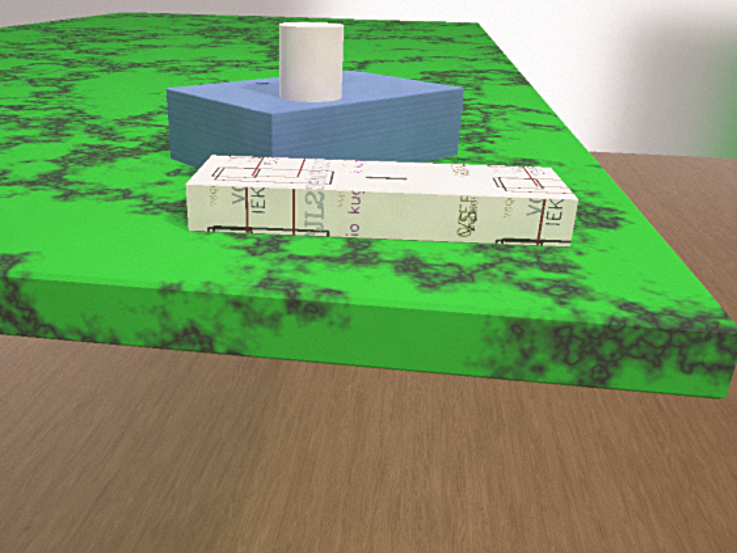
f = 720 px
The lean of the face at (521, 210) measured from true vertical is 0 degrees.
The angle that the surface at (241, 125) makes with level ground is 90 degrees.
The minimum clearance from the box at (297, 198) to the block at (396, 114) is 10 mm.
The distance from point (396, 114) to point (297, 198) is 141 mm.
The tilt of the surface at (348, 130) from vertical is 0 degrees.
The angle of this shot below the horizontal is 23 degrees.
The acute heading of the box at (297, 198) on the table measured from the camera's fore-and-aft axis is 90 degrees.
